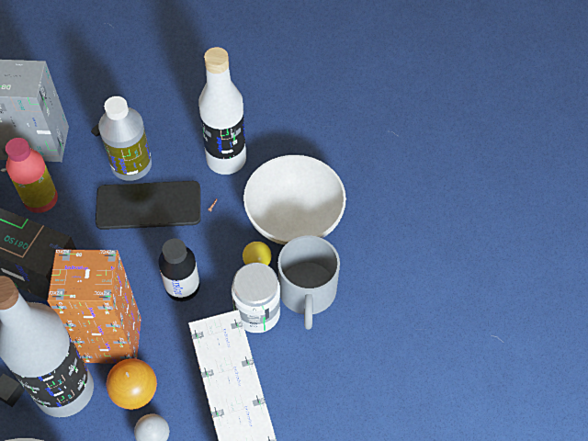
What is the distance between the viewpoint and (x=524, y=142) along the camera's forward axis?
52.68 inches

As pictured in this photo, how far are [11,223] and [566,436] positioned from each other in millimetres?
767

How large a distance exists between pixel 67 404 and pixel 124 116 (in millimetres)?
388

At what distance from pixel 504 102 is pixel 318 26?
1.080ft

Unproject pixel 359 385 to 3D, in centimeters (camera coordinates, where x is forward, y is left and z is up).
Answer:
(114.4, -8.6, -21.5)

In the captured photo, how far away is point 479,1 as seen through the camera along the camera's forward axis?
1481 millimetres

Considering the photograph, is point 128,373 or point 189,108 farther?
point 189,108

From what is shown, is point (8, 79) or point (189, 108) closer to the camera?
point (8, 79)

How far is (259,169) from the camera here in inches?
49.13

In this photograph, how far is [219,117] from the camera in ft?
3.875

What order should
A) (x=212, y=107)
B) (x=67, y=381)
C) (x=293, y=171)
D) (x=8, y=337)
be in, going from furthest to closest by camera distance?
(x=293, y=171)
(x=212, y=107)
(x=67, y=381)
(x=8, y=337)

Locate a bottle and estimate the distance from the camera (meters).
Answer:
[125,140], 1.209 meters

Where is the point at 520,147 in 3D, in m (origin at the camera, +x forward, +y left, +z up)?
(1.334, -0.345, 0.111)

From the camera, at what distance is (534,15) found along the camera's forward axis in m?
1.467

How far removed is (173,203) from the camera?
126.7 cm

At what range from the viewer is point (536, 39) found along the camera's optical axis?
144.1 cm

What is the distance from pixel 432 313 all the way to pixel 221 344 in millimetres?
298

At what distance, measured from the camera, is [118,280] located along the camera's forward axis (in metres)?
1.020
